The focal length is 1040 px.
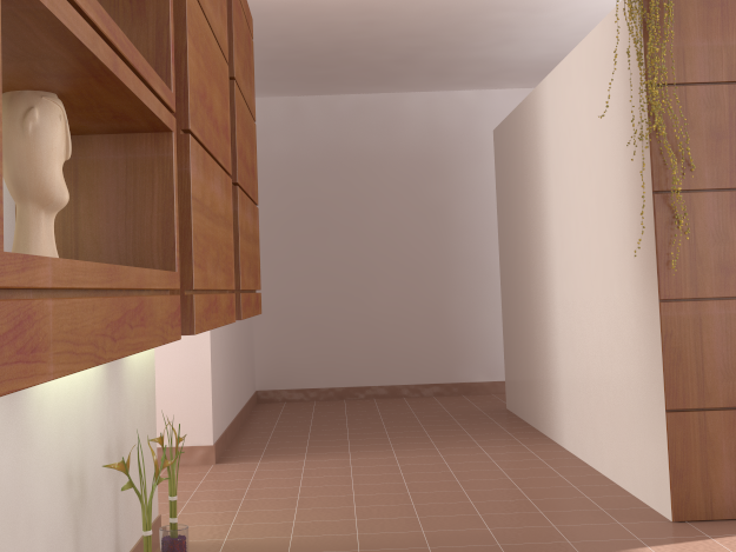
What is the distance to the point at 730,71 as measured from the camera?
12.7ft

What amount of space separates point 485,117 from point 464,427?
3051 millimetres

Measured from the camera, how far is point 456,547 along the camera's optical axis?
3.60 metres

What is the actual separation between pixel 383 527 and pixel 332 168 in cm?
498

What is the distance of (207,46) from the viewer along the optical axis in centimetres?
256

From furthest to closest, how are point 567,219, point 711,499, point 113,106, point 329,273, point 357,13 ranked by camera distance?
point 329,273 > point 357,13 > point 567,219 > point 711,499 > point 113,106

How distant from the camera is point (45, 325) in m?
1.05

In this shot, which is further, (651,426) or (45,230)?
(651,426)

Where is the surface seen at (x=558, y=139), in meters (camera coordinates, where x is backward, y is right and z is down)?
(-5.42, 0.99, -0.71)

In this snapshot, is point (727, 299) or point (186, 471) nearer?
point (727, 299)

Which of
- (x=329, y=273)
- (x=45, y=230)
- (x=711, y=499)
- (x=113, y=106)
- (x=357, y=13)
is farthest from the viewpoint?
(x=329, y=273)

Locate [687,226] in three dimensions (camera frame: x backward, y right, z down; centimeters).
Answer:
(-387, 118, -18)

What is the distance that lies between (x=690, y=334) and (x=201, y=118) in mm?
2220

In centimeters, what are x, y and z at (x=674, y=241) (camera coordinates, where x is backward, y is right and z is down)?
(-385, 112, -13)

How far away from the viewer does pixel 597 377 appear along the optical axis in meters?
4.86

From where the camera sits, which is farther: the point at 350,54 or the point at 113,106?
the point at 350,54

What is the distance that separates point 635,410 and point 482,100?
4.77 metres

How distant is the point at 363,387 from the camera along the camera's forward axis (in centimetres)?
853

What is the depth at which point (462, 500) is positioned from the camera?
14.3 ft

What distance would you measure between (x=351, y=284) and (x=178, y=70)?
638 centimetres

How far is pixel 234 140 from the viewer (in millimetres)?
3291

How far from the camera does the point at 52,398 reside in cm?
244

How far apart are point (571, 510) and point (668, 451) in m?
0.48
